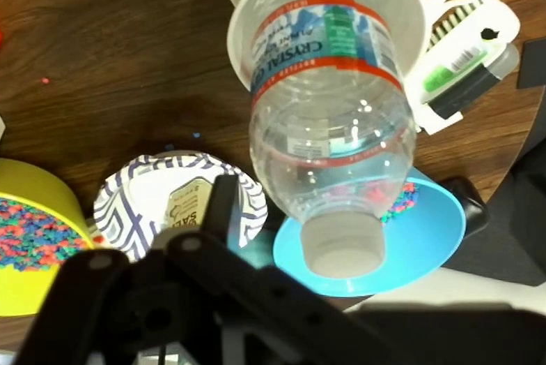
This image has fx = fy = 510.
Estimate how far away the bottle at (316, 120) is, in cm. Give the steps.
Actual span ≈ 5.8 cm
Endpoints: (250, 125), (411, 115)
Span in the image = √((411 - 250)² + (125 - 115)²) = 161 px
Depth = focal length × actual span / span in the image = 510 × 5.8 / 161 = 18.4 cm
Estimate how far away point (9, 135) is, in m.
0.43
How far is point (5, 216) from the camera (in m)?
0.47
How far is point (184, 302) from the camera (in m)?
0.12
